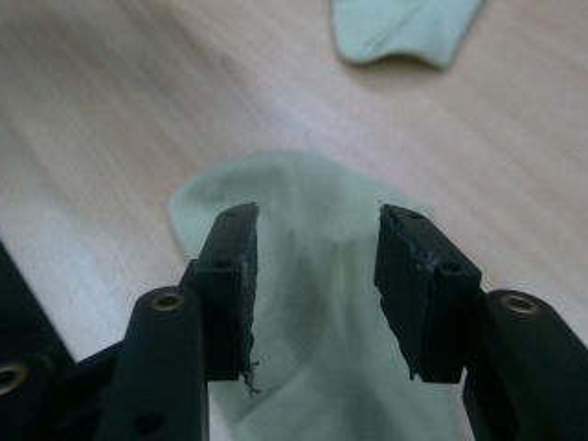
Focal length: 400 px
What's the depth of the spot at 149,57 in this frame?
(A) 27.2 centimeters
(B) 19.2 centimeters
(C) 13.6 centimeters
(B) 19.2 centimeters
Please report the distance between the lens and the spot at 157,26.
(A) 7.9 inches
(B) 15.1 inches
(A) 7.9 inches
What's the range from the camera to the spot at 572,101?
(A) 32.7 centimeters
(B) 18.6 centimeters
(B) 18.6 centimeters
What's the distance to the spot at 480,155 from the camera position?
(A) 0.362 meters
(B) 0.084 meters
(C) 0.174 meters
(C) 0.174 meters
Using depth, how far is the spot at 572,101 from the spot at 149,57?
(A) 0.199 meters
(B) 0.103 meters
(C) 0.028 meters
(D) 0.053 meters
(A) 0.199 meters
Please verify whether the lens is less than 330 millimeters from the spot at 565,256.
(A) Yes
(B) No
(A) Yes
